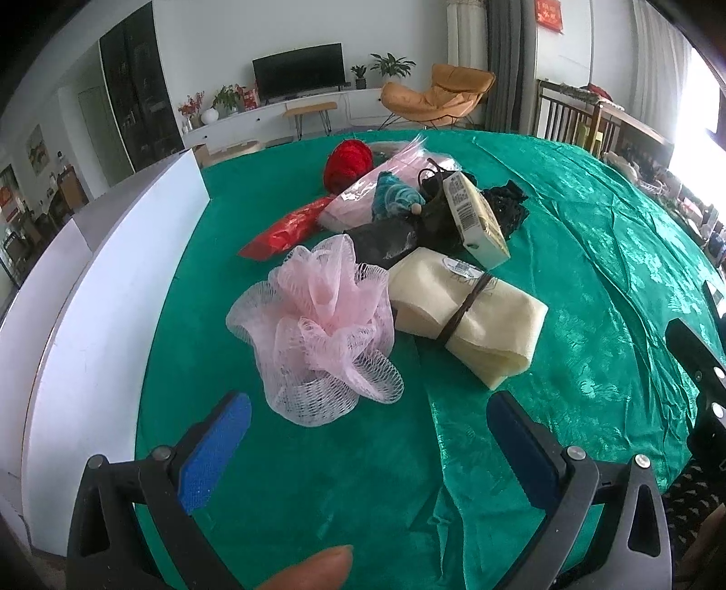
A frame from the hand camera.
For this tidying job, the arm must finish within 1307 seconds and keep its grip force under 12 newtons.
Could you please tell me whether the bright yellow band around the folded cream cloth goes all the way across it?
The band across the folded cream cloth is dark, not bright yellow.
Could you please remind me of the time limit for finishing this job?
1307 seconds
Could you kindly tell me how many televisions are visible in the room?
One television
is the camera less than 4 in away from the point at (476, 218)
nope
If you measured from the camera, would the red yarn ball at (347, 163) or the shiny emerald cloth at (567, 254) be closer?
the shiny emerald cloth
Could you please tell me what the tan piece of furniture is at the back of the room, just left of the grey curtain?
It is a lounge chair.
Depth reading at the spot at pixel (310, 366)?
5.0 in
